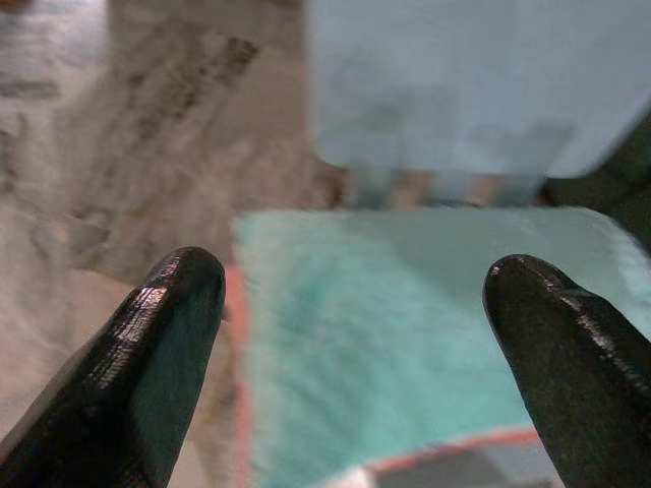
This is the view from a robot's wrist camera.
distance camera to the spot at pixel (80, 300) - 78.7 cm.
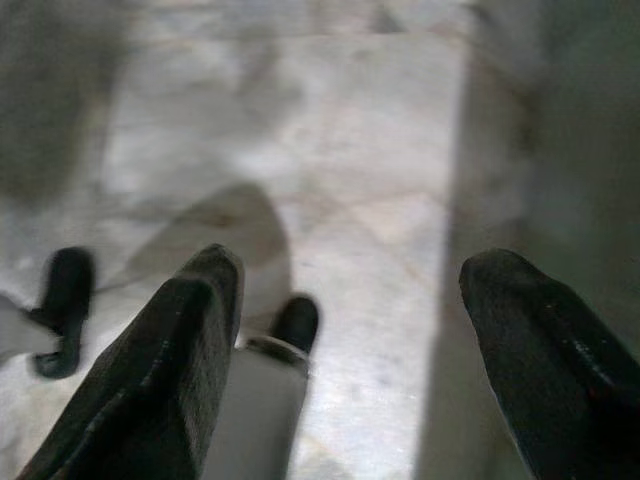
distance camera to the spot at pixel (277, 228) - 63.9 cm.
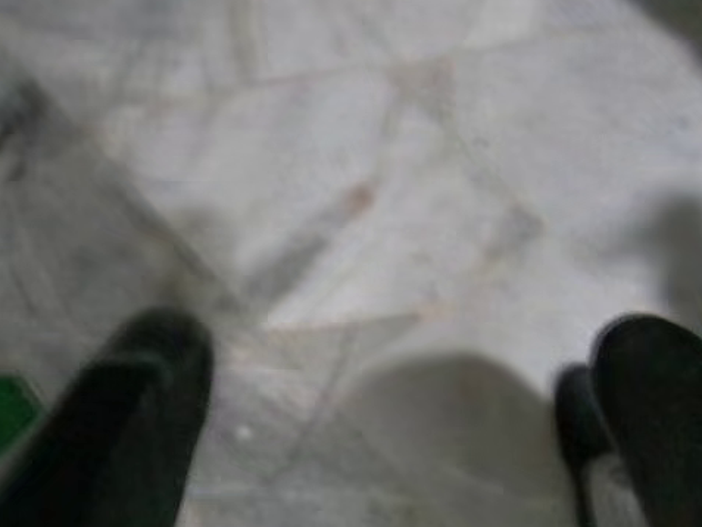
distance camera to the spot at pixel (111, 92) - 82.8 cm.
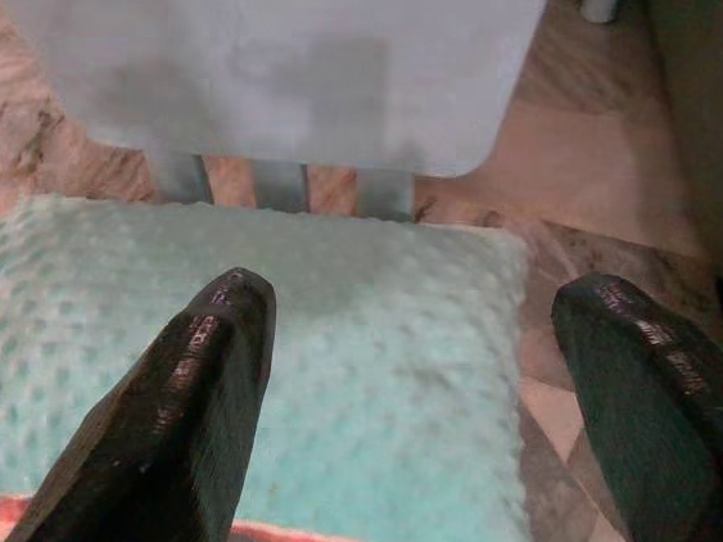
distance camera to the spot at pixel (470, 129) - 36.6 cm.
